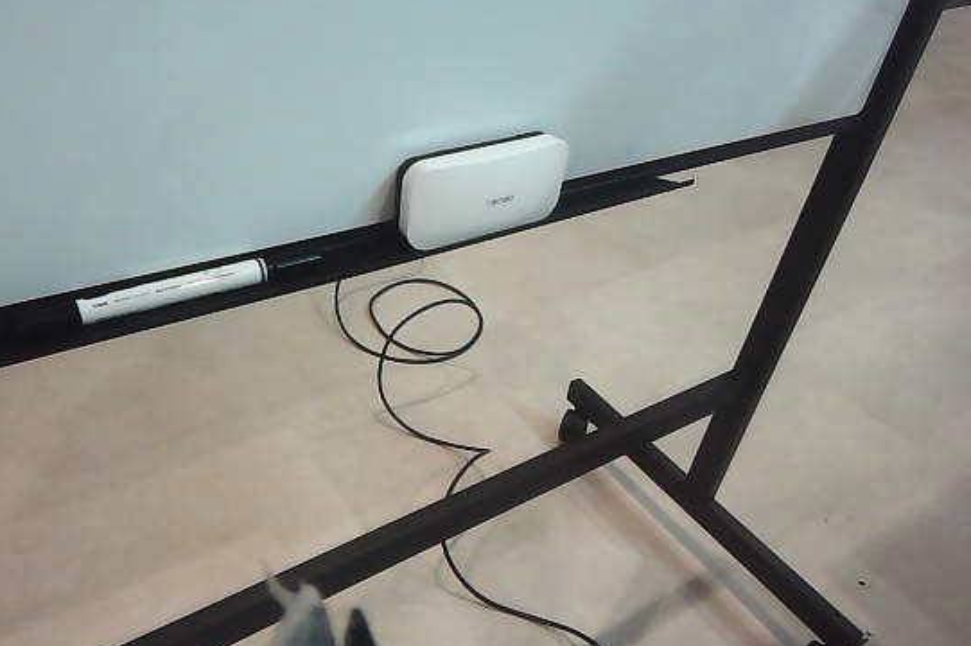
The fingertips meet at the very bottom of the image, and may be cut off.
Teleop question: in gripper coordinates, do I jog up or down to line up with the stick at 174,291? down
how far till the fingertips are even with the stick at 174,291 348 millimetres
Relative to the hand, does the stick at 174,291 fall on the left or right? left
